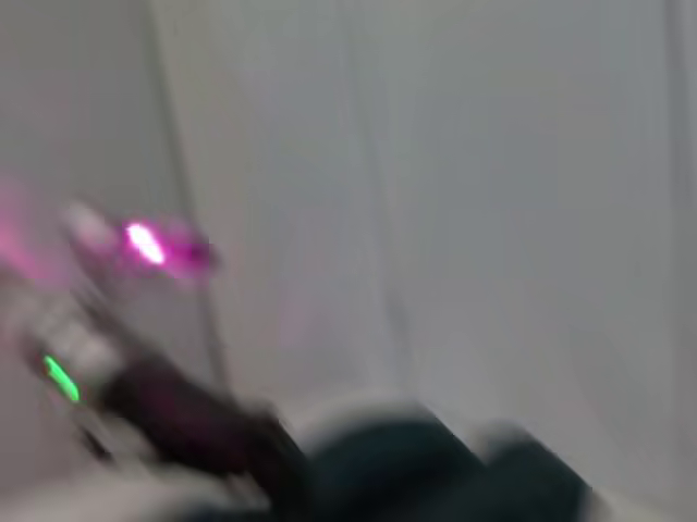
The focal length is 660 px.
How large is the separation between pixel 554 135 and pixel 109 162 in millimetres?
738

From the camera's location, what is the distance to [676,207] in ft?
1.457

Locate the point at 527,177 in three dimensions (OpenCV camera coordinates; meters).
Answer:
(0.141, -0.070, 0.542)

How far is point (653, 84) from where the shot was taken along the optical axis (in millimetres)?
432

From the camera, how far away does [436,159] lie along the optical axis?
24.81 inches

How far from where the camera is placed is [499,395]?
647 millimetres

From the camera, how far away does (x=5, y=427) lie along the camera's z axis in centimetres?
93.8

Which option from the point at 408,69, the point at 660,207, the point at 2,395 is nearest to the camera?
the point at 660,207

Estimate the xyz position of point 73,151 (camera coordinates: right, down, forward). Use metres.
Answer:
(-0.418, -0.165, 0.986)

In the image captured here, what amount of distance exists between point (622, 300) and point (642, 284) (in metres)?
0.023

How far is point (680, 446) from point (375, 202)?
0.379 metres

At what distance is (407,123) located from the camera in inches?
25.58

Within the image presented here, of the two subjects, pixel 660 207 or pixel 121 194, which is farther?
pixel 121 194

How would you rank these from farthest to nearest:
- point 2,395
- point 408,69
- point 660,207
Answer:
point 2,395 > point 408,69 > point 660,207

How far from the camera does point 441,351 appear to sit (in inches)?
27.65

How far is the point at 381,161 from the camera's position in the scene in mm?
700

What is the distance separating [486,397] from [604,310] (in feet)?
0.614

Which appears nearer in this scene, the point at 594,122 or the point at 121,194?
the point at 594,122

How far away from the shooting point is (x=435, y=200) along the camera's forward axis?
25.43 inches

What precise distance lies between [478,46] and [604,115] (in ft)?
0.433

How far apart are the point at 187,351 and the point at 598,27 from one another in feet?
3.070

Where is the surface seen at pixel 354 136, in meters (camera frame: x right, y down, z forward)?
(-0.002, -0.140, 0.729)
